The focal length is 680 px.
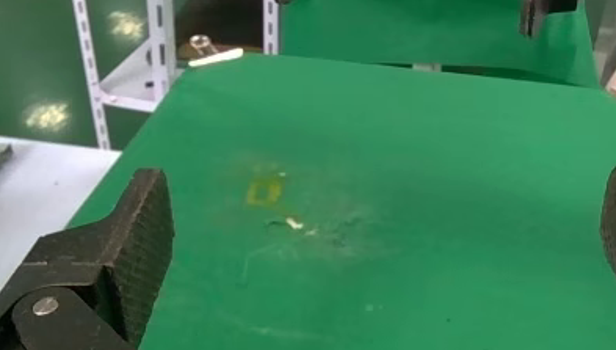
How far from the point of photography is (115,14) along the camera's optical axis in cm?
276.6

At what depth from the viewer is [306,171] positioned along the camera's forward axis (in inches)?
26.38

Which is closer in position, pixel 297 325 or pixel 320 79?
pixel 297 325

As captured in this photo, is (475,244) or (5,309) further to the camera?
(475,244)

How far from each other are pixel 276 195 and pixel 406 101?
0.223 m

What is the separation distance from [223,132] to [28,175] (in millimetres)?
263

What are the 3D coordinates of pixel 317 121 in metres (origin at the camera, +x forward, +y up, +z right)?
(0.740, 0.058, 0.011)

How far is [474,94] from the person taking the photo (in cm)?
79.3

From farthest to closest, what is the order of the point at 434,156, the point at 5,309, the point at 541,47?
the point at 541,47 → the point at 434,156 → the point at 5,309

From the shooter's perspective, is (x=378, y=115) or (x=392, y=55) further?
(x=392, y=55)

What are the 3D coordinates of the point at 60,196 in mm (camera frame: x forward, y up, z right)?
(786, -24, -280)

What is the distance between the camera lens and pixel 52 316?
10.7cm

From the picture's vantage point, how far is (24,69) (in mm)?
2418

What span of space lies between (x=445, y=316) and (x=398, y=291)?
43mm

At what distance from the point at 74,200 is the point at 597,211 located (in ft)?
1.831

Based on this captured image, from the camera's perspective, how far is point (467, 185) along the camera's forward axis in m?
0.660

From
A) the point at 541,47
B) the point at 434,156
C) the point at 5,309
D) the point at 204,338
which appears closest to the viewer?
the point at 5,309

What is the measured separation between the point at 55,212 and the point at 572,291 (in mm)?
541

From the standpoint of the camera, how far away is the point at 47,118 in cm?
218.8

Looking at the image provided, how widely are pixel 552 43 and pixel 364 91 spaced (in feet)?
1.955

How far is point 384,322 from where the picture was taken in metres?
0.526

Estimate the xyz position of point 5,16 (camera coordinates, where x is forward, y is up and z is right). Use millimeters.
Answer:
(2762, 640, -1214)

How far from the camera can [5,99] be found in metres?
2.269
